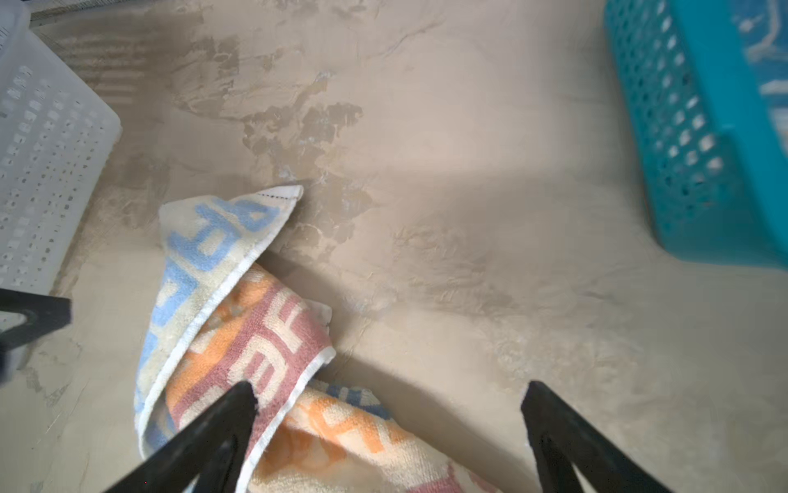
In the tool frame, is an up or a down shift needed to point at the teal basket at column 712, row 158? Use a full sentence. In gripper coordinates, pointing straight at the teal basket at column 712, row 158 requires the gripper to move up.
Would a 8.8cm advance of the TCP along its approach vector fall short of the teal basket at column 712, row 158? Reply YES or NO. NO
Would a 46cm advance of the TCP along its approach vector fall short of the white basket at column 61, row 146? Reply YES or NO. NO
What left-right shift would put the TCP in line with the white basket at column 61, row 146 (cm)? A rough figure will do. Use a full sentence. The side offset from the fingertips to the white basket at column 61, row 146 works out to 31cm to the left.
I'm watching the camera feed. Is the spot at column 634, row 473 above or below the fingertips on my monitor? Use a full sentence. In the photo, the spot at column 634, row 473 is below the fingertips.
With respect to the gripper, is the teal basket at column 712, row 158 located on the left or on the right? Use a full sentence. The teal basket at column 712, row 158 is positioned to the gripper's right.
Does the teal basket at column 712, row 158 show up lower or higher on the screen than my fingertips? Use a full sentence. In the shot, the teal basket at column 712, row 158 appears higher than the fingertips.
